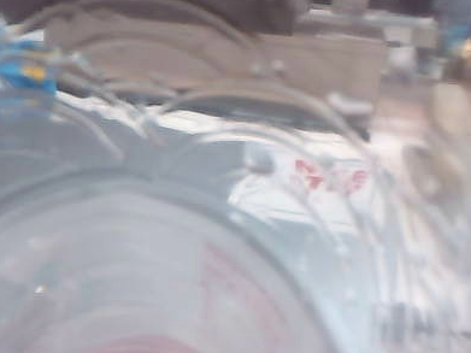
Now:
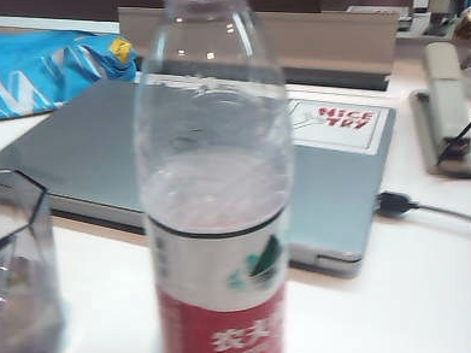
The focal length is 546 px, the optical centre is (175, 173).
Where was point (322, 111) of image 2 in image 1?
[299, 165]
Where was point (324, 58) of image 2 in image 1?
[293, 92]
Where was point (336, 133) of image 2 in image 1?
[321, 200]
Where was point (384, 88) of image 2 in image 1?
[370, 136]
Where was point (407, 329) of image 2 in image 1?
out of view
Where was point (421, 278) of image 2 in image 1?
out of view
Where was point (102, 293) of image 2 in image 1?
out of view
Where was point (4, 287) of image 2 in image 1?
out of view
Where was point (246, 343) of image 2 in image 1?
out of view
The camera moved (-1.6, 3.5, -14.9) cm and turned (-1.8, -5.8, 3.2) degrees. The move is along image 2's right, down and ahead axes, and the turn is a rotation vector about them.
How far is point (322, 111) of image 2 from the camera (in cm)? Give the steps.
Match in image 1: (299, 165)
Lens distortion: small
Without the rotation = (299, 165) rotated by (1.8, 5.8, -3.2) degrees = (358, 139)
Parallax in x = 358 - 322 = 36 px
Pixels from centre = 358 - 175 = 183 px
Depth = (focal length * move right - pixels from centre * move ahead) / parallax = (546 * (-1.6) - 183 * (-14.9)) / 36 = (-873.6 - (-2726.7)) / 36 = 1853.1 / 36 = 51.5 cm
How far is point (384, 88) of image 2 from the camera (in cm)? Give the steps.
Match in image 1: (370, 136)
Lens distortion: small
Without the rotation = (370, 136) rotated by (1.8, 5.8, -3.2) degrees = (433, 104)
Parallax in x = 433 - 384 = 49 px
Pixels from centre = 433 - 175 = 258 px
Depth = (focal length * move right - pixels from centre * move ahead) / parallax = (546 * (-1.6) - 258 * (-14.9)) / 49 = (-873.6 - (-3844.2)) / 49 = 2970.6 / 49 = 60.6 cm
